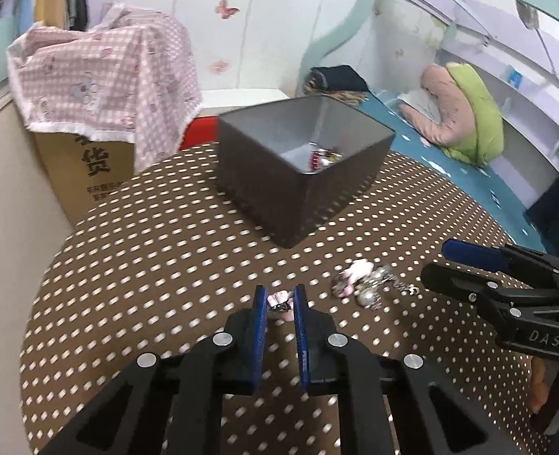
Tell me if the dark open box at (305, 186) is farther away than the brown dotted tabletop at (161, 242).
(A) No (B) Yes
Answer: (A)
Compared to pixel (214, 369), how much farther from the lens is pixel (451, 201)?
(A) 4.3 inches (B) 8.3 inches
Answer: (B)
What depth would a depth sensor at the camera report for the cardboard carton at (81, 170)?
(A) 24.3 inches (B) 46.6 inches
Answer: (A)
Quick one: depth of pixel (208, 261)?
(A) 12.7 inches (B) 6.5 inches
Answer: (B)
Tell me the distance from the camera to pixel (289, 139).
(A) 10.1 inches (B) 5.4 inches
Answer: (A)
